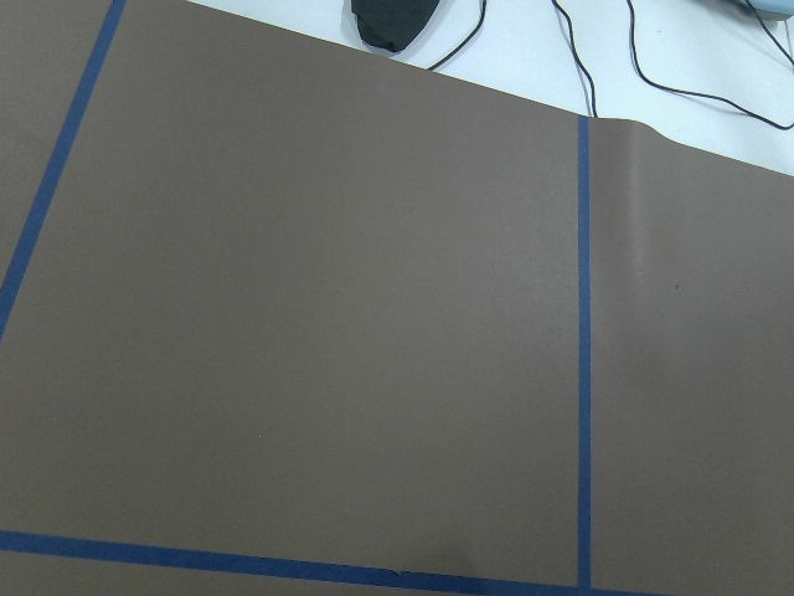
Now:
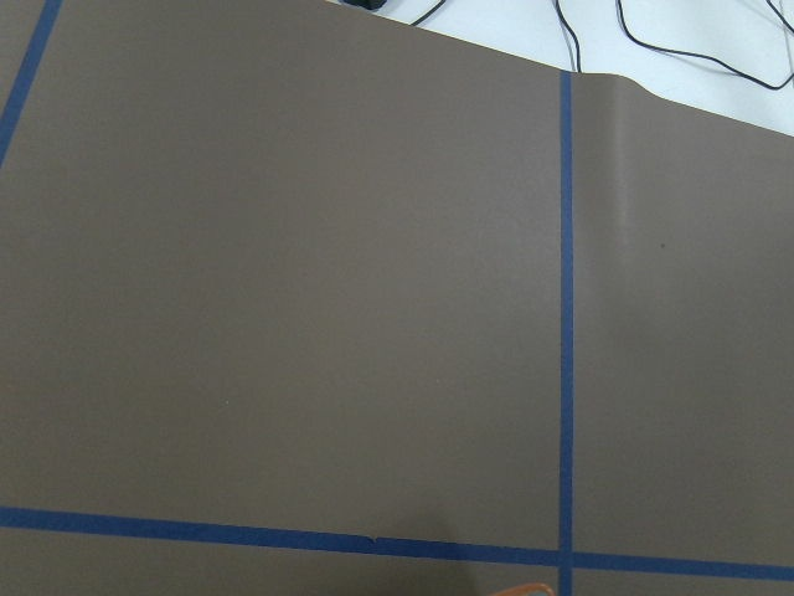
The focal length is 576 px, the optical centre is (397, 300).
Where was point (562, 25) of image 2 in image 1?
[578, 67]
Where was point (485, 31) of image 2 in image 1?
[504, 73]
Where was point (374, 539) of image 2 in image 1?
[399, 573]
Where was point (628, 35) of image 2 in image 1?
[640, 75]
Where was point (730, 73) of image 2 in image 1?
[740, 113]
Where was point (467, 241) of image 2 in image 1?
[489, 281]
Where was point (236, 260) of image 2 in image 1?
[269, 298]
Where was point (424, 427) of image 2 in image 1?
[448, 463]
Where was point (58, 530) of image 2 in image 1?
[99, 560]
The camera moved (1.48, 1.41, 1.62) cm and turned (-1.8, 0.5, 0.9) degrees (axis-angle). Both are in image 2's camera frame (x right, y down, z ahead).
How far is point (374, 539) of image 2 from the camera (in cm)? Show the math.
Match in image 1: (399, 573)
Lens distortion: small
With the camera's turn undone = (399, 573) rotated by (1.8, -0.5, -0.9) degrees = (398, 551)
Shift in x = 398 - 374 = 24 px
Pixels from centre = 398 - 397 = 1 px
Depth = (focal length · move right - pixels from centre · move ahead) / shift = (576 · 1.48 - 1 · 1.62) / 24 = (852.48 - 1.62) / 24 = 850.86 / 24 = 35.5 cm
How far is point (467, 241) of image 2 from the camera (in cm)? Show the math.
Match in image 1: (489, 281)
Lens distortion: small
With the camera's turn undone = (489, 281) rotated by (1.8, -0.5, -0.9) degrees = (484, 261)
Shift in y = 261 - 241 = 20 px
Pixels from centre = 261 - 300 = -39 px
Depth = (focal length · move down - pixels from centre · move ahead) / shift = (576 · 1.41 - (-39) · 1.62) / 20 = (812.16 - (-63.18)) / 20 = 875.34 / 20 = 43.8 cm
